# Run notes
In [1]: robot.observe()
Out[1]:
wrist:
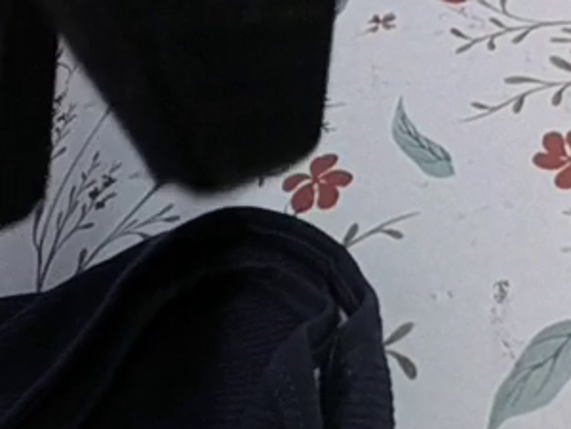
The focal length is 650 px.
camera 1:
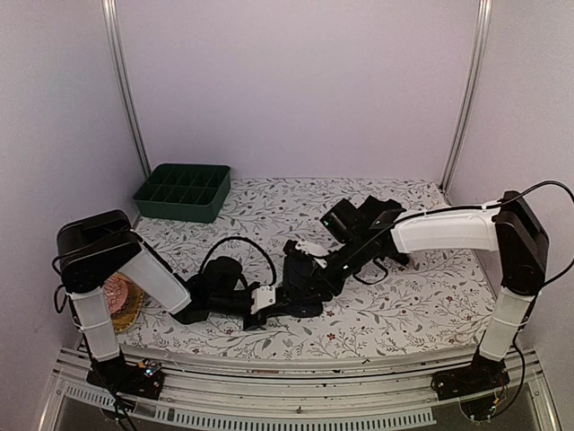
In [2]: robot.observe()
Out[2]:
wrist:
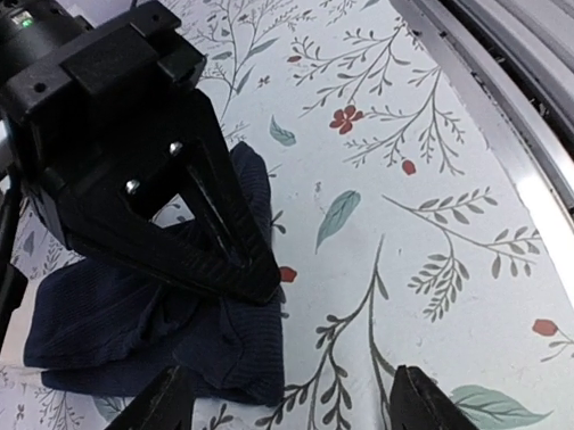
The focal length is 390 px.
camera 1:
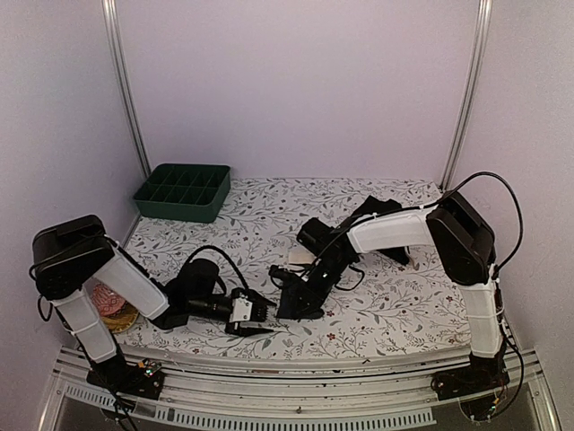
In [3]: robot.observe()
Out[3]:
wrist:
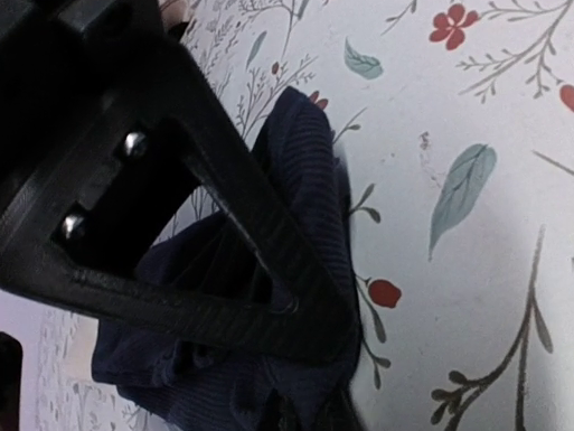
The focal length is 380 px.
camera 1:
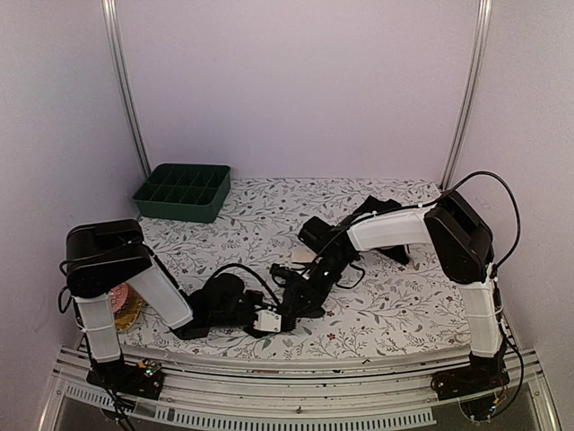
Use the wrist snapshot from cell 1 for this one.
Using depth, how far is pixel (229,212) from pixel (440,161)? 2.1 inches.
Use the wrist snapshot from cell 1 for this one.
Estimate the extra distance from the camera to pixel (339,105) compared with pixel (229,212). 1.3 inches.
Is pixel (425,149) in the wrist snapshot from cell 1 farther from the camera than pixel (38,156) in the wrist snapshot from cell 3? Yes.
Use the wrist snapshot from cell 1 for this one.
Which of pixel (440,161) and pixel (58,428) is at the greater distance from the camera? Pixel (440,161).
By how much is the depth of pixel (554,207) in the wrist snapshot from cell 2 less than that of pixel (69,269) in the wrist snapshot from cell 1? 1.9 inches.
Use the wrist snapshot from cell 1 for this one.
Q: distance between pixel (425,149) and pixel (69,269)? 3.9 inches.
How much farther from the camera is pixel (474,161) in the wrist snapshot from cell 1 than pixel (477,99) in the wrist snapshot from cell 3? 2.5 inches.
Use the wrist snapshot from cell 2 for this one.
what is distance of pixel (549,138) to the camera 5.9 inches.
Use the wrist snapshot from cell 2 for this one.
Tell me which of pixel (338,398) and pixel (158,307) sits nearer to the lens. Pixel (338,398).
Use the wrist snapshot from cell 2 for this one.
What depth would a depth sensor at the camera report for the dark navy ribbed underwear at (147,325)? 6.5 inches.
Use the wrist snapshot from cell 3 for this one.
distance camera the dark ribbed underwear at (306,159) 4.2 inches.
